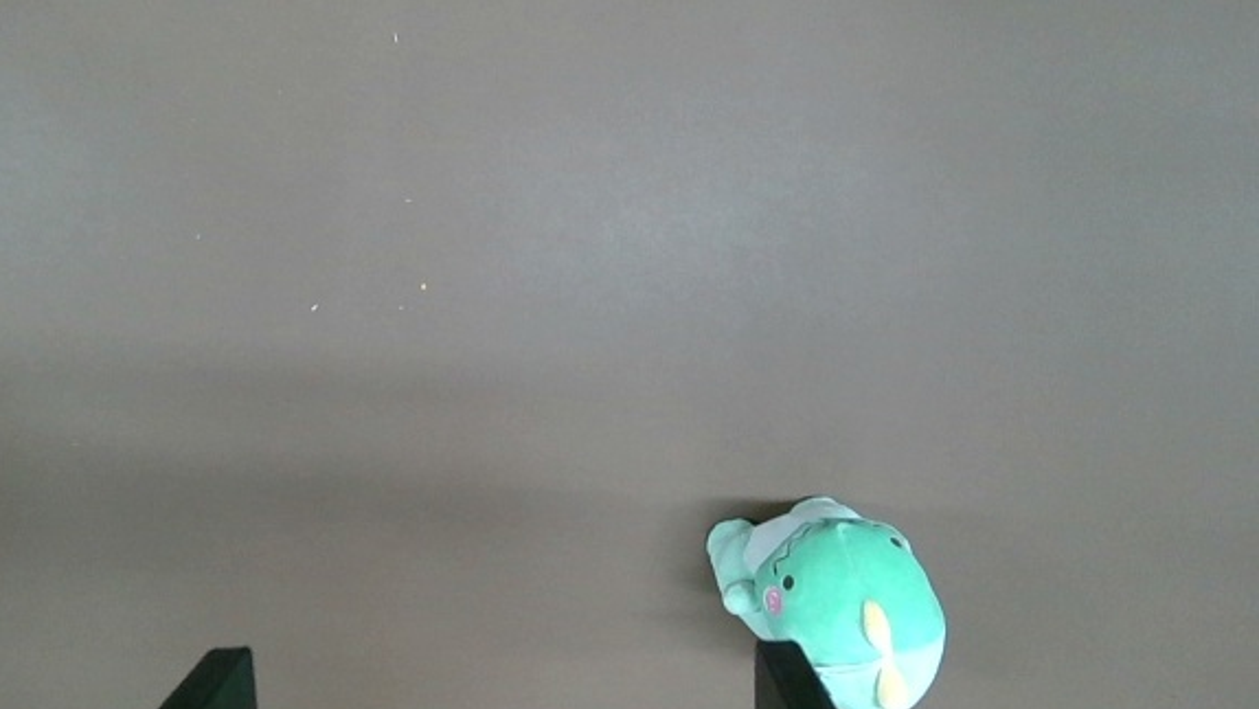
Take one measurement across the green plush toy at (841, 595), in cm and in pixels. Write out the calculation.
True span ~ 14.3 cm
Opposite edges: (762, 525), (932, 676)
Span in pixels = sqrt((932 - 762)**2 + (676 - 525)**2) = 227 px
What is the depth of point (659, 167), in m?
0.62
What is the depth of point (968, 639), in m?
0.66
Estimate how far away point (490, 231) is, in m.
0.62
